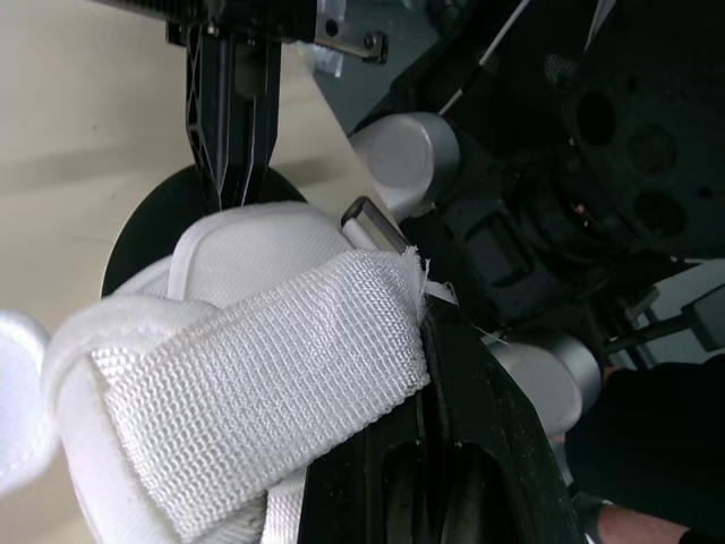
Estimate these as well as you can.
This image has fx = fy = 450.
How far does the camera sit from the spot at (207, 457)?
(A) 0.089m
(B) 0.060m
(B)
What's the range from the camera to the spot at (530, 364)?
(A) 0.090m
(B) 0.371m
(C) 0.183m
(B)
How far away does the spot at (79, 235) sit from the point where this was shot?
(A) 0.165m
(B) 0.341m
(A)
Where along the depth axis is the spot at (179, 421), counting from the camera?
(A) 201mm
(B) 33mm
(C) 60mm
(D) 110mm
(C)
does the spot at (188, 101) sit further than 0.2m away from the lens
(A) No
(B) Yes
(A)
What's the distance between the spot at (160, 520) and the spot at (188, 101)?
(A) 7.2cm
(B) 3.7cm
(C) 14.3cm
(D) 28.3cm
(C)
